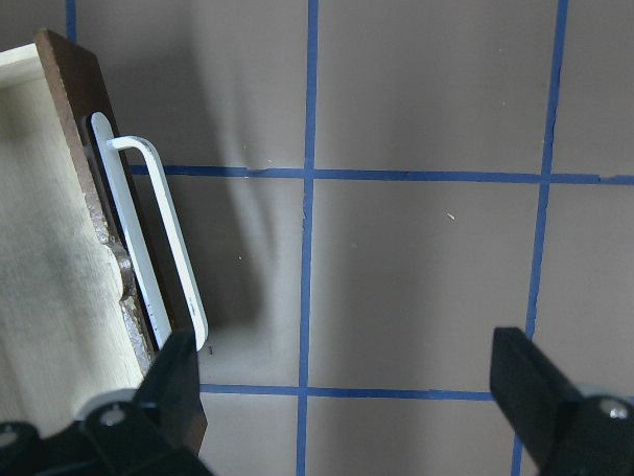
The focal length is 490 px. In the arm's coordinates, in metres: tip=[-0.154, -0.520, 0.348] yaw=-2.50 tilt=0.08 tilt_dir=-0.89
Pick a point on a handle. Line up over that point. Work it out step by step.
Handle: at (110, 145)
Where the gripper would land: (328, 219)
Offset right in the picture ≈ -0.153 m
Offset up in the picture ≈ 0.072 m
Picture right, in the arm's axes = (cos(yaw), sin(yaw)) = (cos(-2.50), sin(-2.50)) = (-0.801, -0.598)
Picture up, in the arm's axes = (-sin(yaw), cos(yaw)) = (0.598, -0.801)
Move = offset right × picture right + offset up × picture up = -0.153 × (-0.801, -0.598) + 0.072 × (0.598, -0.801) = (0.166, 0.034) m
New position = tip + move = (-0.154, -0.520) + (0.166, 0.034) = (0.012, -0.486) m
Length of the move = √(0.166² + 0.034²) = 0.169 m
Lined up to begin with (within 0.02 m)? 0.169 ≥ 0.02, so no
